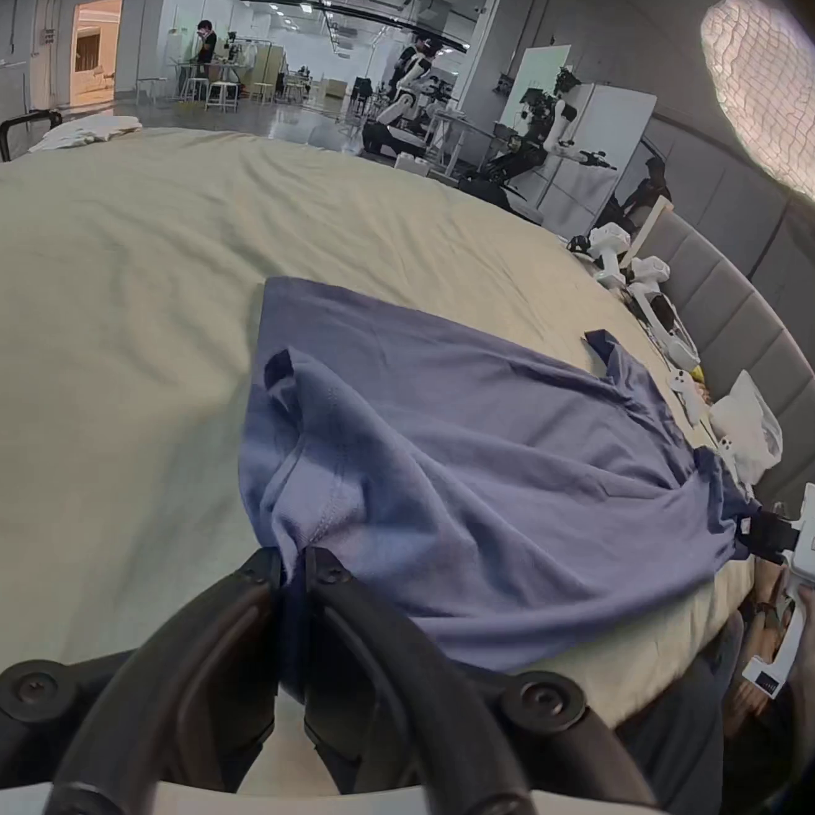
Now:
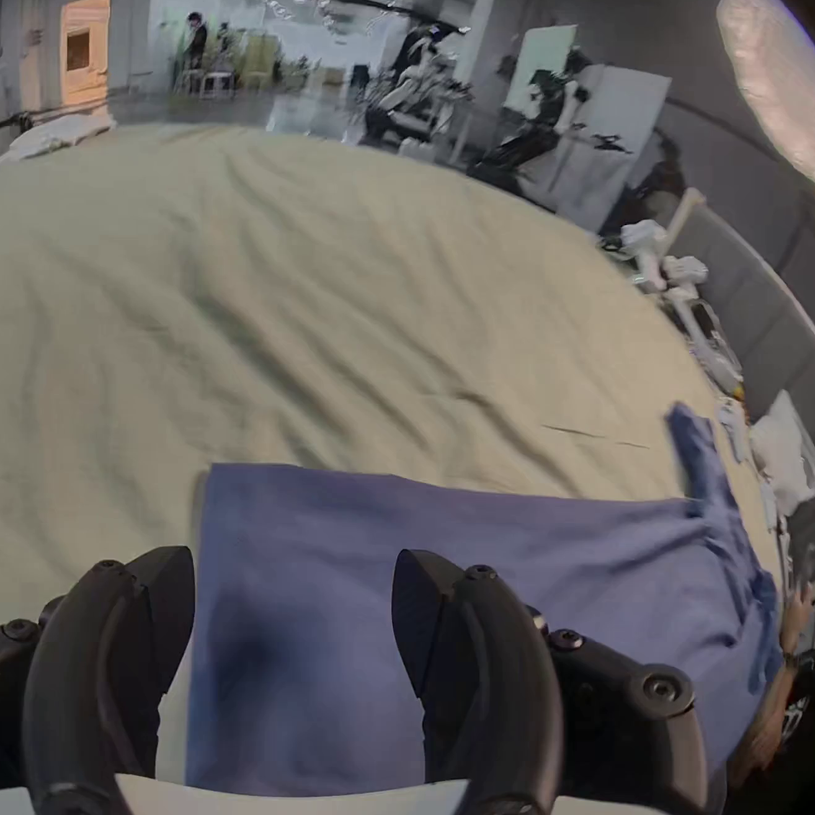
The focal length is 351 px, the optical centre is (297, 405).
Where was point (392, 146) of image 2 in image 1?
[389, 159]
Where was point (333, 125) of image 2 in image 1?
[332, 137]
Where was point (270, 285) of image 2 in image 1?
[283, 243]
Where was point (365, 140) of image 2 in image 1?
[362, 152]
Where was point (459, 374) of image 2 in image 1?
[412, 303]
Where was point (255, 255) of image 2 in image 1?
[272, 226]
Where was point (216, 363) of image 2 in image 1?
[250, 279]
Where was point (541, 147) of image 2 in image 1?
[529, 163]
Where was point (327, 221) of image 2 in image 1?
[323, 209]
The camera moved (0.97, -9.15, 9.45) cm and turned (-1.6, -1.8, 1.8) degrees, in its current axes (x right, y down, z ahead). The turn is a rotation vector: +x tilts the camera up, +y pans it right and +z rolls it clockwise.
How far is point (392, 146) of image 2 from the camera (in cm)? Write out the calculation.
Match in image 1: (389, 159)
Lens distortion: too large to triangulate
Estimated depth ≈ 278.4 cm
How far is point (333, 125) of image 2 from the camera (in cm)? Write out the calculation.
Match in image 1: (332, 137)
Lens distortion: too large to triangulate
Estimated depth ≈ 309.2 cm
